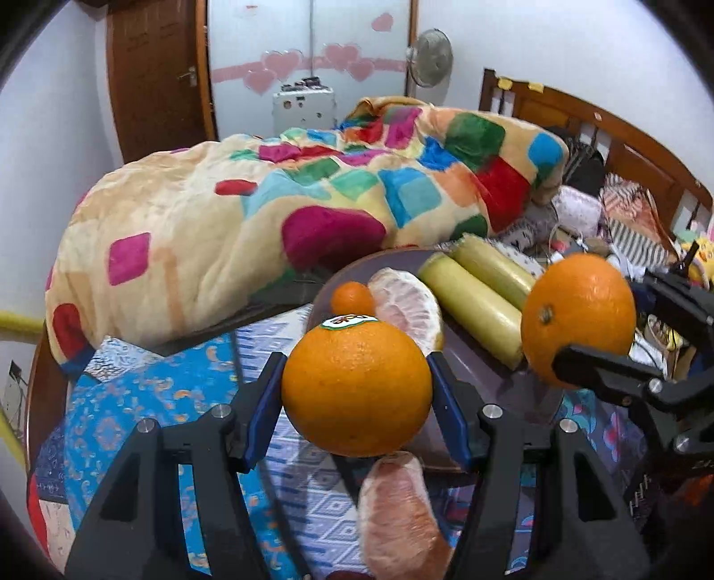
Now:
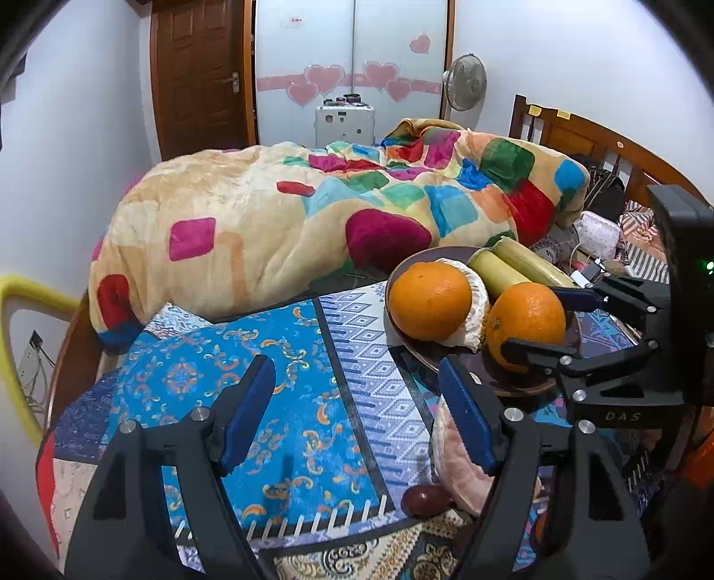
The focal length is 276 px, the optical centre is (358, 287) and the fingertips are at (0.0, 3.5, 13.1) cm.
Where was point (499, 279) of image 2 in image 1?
[458, 293]
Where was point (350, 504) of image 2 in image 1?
out of view
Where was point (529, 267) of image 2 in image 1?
[495, 272]
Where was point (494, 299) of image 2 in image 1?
[452, 322]
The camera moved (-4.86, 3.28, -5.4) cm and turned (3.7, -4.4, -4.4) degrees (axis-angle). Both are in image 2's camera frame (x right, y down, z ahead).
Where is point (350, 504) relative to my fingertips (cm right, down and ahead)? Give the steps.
Match in image 1: out of view, so can't triangulate
Depth by eye ≈ 12.4 cm
Right of the camera ≈ -0.4 cm
Down from the camera ≈ 12.7 cm
From the fingertips = (right, down, depth) - fingertips = (-0.4, 12.7, 12.4) - (0.0, 3.5, 13.1) = (-0.4, 9.2, -0.7) cm
If I closed now, would that point be between the fingertips? no
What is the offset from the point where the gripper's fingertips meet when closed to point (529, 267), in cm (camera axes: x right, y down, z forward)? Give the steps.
Match in image 1: (495, 272)
Lens distortion: too large to triangulate
Depth by eye ≈ 23.5 cm
Right of the camera ≈ 17.1 cm
Down from the camera ≈ -2.1 cm
From the fingertips = (right, down, depth) - fingertips = (17.1, -2.1, 23.5) - (0.0, 3.5, 13.1) = (17.1, -5.6, 10.4) cm
If I closed now, would that point be between the fingertips? no
